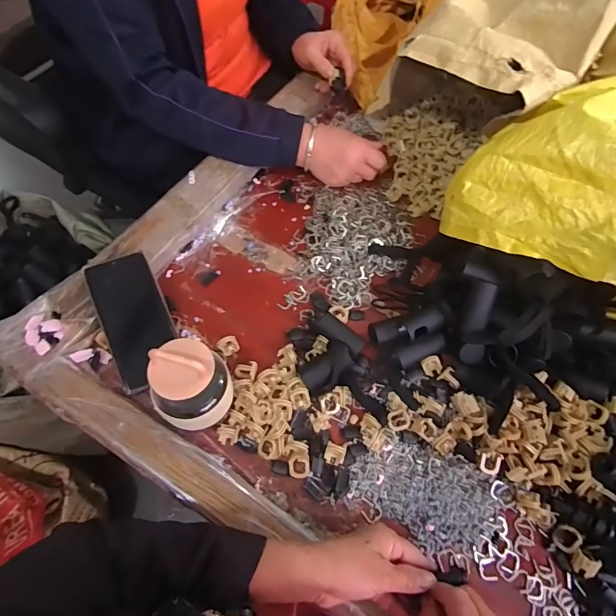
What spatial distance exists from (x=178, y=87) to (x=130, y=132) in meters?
0.202

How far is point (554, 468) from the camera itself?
424 millimetres

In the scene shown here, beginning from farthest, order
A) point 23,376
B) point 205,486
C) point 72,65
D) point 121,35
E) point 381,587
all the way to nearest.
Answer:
1. point 72,65
2. point 121,35
3. point 23,376
4. point 205,486
5. point 381,587

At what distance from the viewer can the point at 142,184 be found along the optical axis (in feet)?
2.636

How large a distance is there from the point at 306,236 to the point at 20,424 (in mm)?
615

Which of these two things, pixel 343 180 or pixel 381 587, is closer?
pixel 381 587

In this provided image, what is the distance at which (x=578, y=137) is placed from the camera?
40.7 cm

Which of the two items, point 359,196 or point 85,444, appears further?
point 85,444

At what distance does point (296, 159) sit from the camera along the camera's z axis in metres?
0.604

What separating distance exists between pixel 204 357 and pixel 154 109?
1.222ft

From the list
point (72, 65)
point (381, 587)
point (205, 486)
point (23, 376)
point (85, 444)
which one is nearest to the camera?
point (381, 587)

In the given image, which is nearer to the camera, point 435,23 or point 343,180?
point 435,23

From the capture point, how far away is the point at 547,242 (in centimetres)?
42.3

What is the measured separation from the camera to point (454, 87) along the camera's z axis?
667 millimetres

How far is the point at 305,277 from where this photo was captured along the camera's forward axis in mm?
565

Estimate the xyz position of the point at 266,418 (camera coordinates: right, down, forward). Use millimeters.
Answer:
(-46, 124, 461)

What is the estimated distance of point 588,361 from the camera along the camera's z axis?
47.8cm

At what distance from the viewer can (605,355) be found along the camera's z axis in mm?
469

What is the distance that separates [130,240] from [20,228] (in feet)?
1.369

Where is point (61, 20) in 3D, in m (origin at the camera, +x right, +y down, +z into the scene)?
(-0.339, -0.396, 0.567)

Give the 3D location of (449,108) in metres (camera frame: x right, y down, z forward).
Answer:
(0.228, -0.321, 0.662)

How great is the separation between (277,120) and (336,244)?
19.6cm

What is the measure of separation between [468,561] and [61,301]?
539mm
